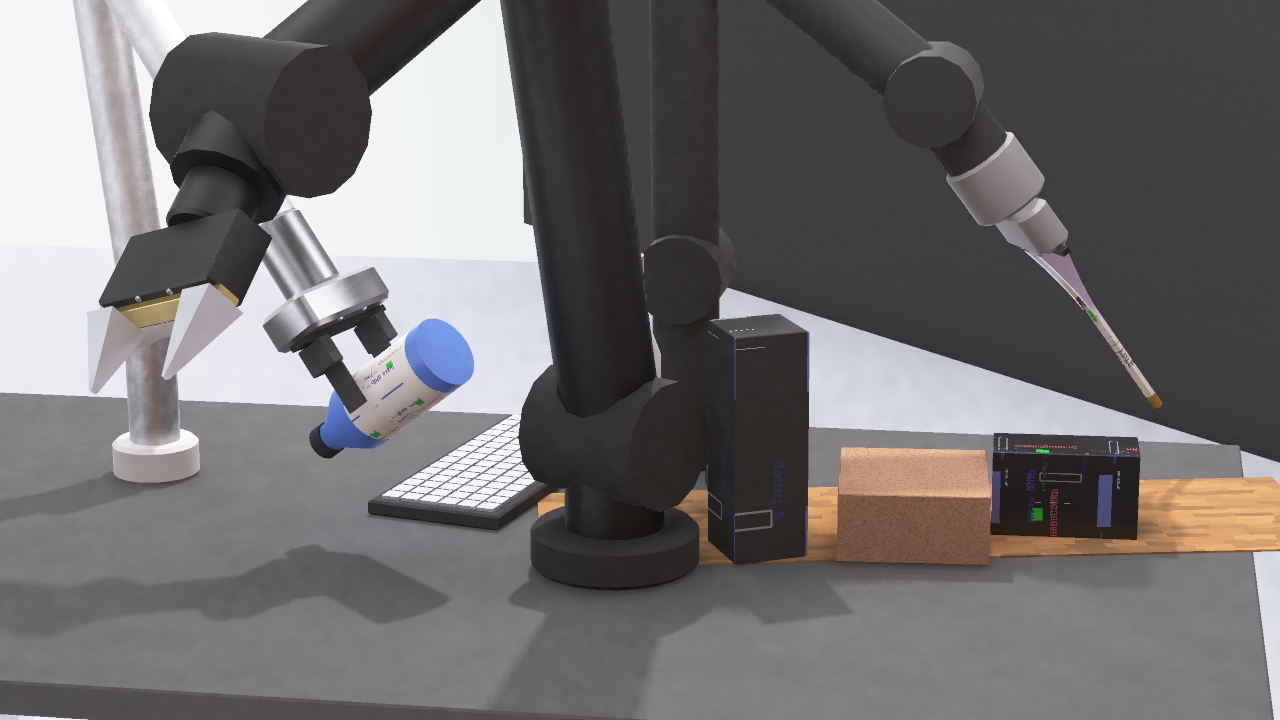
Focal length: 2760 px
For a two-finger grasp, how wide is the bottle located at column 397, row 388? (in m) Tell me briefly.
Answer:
0.06 meters, roughly.
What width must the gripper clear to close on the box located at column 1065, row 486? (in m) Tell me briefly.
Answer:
0.09 meters wide.
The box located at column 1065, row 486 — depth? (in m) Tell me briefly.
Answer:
Maybe 2.40 meters.
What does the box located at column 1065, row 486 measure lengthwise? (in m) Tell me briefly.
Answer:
I make the box located at column 1065, row 486 about 0.13 meters.
